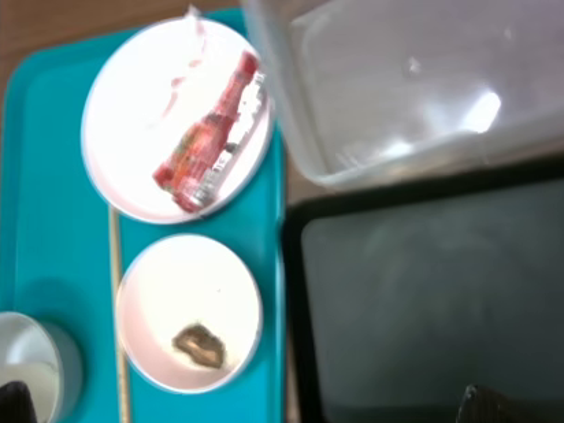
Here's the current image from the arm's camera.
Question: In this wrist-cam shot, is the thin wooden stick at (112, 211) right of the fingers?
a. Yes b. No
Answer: b

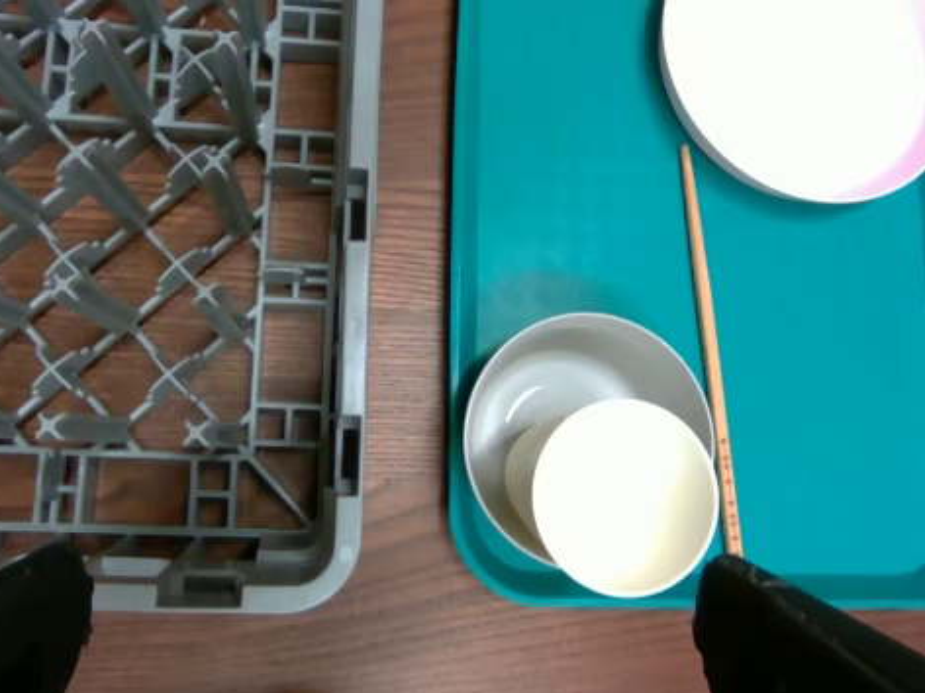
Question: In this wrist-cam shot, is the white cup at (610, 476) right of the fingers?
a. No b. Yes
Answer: b

